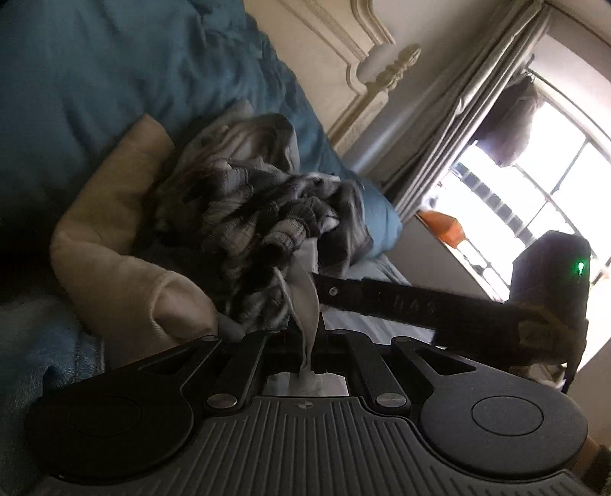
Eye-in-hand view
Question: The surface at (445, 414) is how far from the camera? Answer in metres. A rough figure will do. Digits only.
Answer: 0.05

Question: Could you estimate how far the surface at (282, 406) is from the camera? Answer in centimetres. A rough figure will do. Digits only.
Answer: 6

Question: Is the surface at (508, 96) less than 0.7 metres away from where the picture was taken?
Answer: No.

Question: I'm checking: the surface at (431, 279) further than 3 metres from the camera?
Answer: No.

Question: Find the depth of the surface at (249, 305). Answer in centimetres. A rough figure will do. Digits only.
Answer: 23

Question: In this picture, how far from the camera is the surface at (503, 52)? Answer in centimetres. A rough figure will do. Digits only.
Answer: 100

